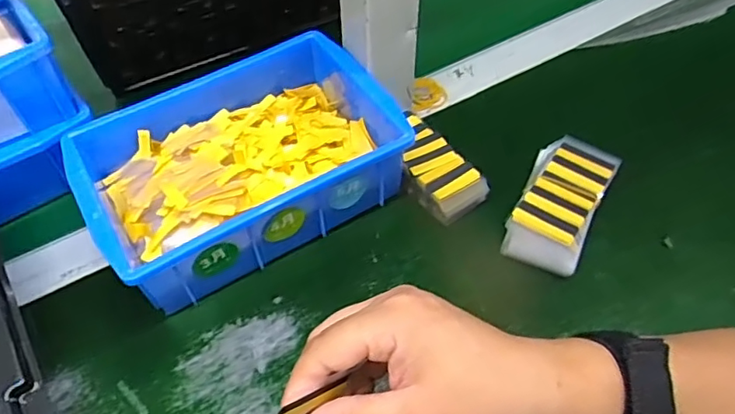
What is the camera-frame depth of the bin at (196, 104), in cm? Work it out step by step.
Edge pixels: (95, 245), (391, 96)
Real size across the view ≈ 22.8 cm
Size in pixels = sqrt((391 - 95)^2 + (245 - 96)^2) = 331 px
Focal length ≈ 570 px
Distance from the camera = focal length * real size / size in pixels = 570 * 22.8 / 331 = 39.3 cm
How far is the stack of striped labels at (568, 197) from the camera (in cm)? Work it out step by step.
Edge pixels: (585, 142), (532, 265)
Real size across the view ≈ 9.0 cm
Size in pixels = sqrt((585 - 532)^2 + (265 - 142)^2) = 134 px
Distance from the camera = focal length * real size / size in pixels = 570 * 9.0 / 134 = 38.3 cm
